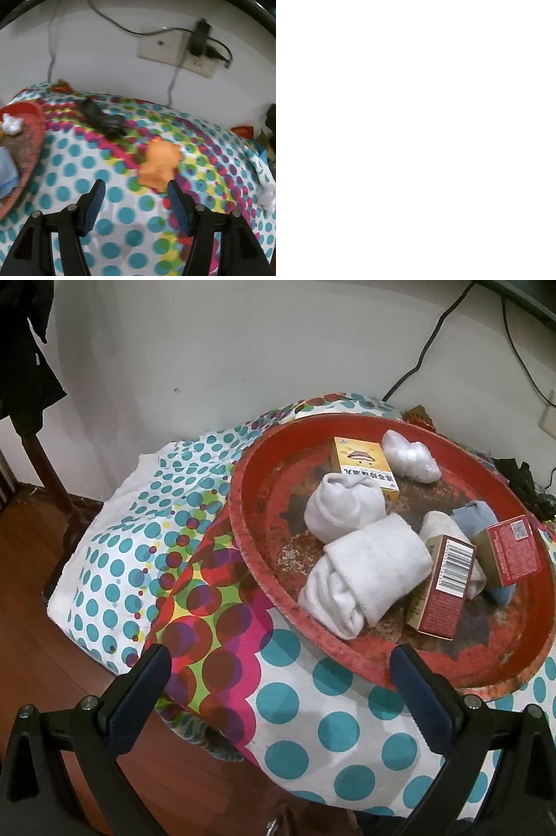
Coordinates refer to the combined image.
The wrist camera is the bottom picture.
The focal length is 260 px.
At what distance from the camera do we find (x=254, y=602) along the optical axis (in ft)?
0.56

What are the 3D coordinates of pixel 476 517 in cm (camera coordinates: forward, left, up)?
(17.8, -17.1, 3.7)

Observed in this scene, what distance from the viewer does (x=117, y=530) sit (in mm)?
357

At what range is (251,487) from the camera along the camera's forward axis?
0.707 ft

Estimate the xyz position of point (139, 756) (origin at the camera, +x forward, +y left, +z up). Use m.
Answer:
(0.587, 0.457, -0.637)

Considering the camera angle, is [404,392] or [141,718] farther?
[404,392]

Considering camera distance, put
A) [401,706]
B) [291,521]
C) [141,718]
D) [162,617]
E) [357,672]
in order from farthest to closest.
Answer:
[291,521]
[162,617]
[401,706]
[357,672]
[141,718]

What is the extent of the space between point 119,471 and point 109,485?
14.4 centimetres

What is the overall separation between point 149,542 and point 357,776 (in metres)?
0.34

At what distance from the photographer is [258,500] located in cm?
22.8

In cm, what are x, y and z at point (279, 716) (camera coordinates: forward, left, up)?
(12.9, -0.1, -8.8)

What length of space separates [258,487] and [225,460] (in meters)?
0.28

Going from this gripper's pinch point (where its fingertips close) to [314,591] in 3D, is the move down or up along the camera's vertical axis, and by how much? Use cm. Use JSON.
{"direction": "up", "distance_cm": 2.2}

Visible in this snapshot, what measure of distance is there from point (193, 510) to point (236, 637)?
0.25 meters

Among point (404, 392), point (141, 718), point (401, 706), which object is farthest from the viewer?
point (404, 392)

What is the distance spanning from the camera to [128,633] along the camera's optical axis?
0.29m

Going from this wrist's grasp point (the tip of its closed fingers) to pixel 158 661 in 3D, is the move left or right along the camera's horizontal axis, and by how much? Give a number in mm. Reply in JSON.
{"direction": "left", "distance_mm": 48}

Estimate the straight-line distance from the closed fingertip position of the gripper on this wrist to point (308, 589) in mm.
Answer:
35

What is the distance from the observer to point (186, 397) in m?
0.49

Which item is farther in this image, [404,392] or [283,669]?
[404,392]

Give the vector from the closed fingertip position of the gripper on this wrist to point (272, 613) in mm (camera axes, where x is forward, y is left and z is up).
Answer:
(39, 5, 5)

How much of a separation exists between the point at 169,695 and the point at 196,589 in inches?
2.95

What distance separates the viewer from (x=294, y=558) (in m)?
0.19

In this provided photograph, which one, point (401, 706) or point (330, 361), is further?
point (330, 361)

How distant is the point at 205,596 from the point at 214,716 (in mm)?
80

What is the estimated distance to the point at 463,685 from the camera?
13.1 centimetres

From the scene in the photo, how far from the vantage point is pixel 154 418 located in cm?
56.5
